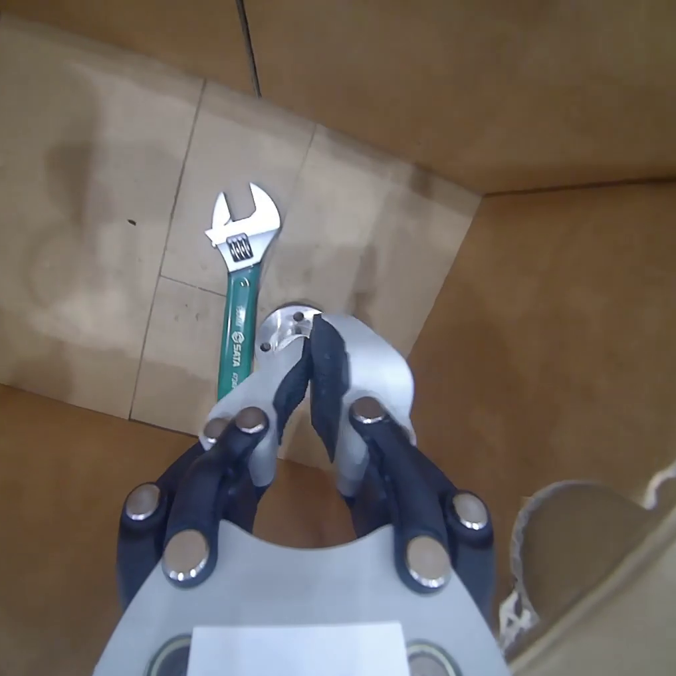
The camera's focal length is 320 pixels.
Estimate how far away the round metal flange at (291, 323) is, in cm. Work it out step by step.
Actual span ≈ 4.5 cm
Edge pixels: (255, 341), (318, 310)
Span in pixels = √((318 − 255)² + (341 − 310)²) = 70 px
Distance from the camera = focal length × actual span / span in pixels = 320 × 4.5 / 70 = 20.6 cm
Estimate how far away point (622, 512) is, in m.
0.082
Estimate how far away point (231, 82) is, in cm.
15.7
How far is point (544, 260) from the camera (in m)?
0.134
